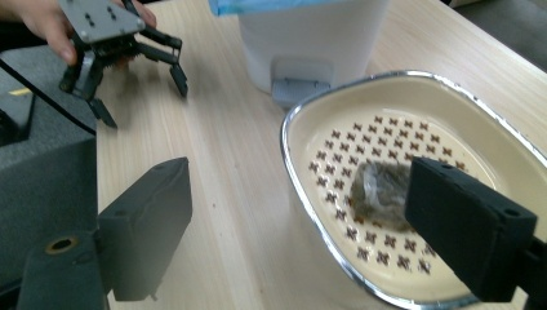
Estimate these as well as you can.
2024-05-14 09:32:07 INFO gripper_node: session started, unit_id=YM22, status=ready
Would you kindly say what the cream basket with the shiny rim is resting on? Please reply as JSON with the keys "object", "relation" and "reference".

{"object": "cream basket", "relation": "on", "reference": "wooden table"}

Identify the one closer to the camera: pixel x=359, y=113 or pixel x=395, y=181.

pixel x=395, y=181

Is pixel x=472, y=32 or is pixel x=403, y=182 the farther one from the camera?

pixel x=472, y=32

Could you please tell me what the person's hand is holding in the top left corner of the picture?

A black and grey robotic gripper

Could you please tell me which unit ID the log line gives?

YM22

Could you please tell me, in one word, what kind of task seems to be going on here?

Grasping

